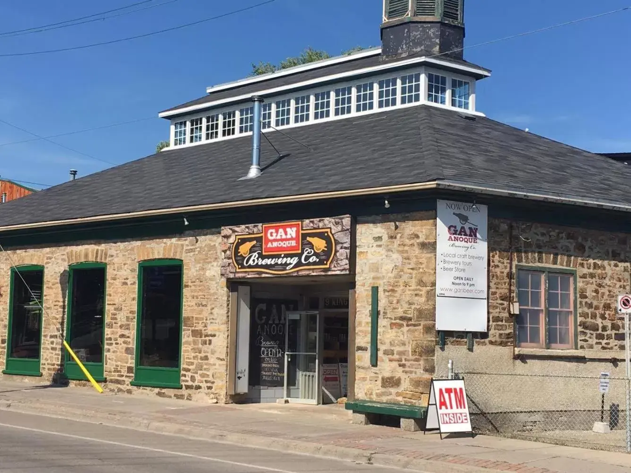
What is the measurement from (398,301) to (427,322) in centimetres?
73

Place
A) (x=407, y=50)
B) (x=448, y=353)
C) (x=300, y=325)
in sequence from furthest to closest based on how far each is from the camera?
(x=407, y=50) → (x=300, y=325) → (x=448, y=353)

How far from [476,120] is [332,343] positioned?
24.0ft

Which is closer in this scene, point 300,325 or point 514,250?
point 514,250

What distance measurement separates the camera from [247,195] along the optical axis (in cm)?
1806

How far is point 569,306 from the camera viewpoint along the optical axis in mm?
16814

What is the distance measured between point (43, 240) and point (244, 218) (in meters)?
7.33

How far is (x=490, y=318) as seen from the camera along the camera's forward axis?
15556 millimetres

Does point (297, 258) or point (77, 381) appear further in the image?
point (77, 381)

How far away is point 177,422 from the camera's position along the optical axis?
50.2 feet

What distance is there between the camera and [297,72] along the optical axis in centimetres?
2675

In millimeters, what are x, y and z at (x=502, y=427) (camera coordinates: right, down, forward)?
(3405, 3487, 15290)

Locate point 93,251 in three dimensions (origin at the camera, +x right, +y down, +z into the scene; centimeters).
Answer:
(-564, 39, 2133)

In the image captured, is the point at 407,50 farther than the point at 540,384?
Yes

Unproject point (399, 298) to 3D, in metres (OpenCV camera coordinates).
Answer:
(1.55, 1.13, 15.41)

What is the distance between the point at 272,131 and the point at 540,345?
38.1 feet

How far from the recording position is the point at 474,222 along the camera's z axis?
50.7ft

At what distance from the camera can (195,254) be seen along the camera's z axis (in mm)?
19171

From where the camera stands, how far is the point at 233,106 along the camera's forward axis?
26.7m

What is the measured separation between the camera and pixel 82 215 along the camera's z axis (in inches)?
834

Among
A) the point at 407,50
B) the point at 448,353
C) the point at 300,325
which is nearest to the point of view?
the point at 448,353

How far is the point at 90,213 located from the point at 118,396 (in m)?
4.71

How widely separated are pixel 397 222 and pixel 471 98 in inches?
354
